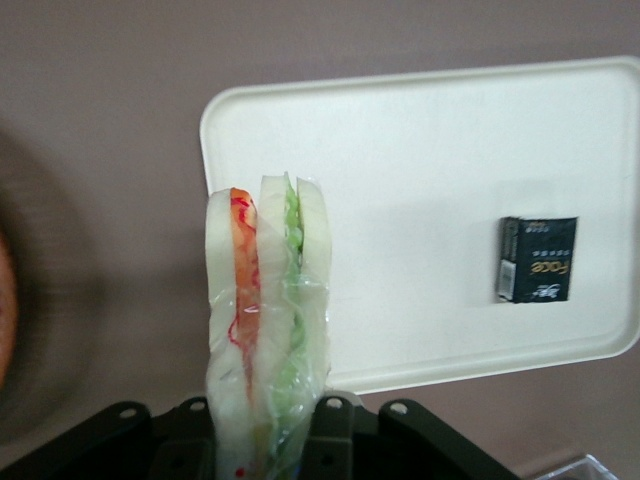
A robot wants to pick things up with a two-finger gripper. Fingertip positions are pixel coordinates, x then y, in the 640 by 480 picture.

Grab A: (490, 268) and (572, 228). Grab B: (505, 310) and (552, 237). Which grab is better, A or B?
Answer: A

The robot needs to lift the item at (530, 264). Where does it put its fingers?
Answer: [[497, 304], [523, 207]]

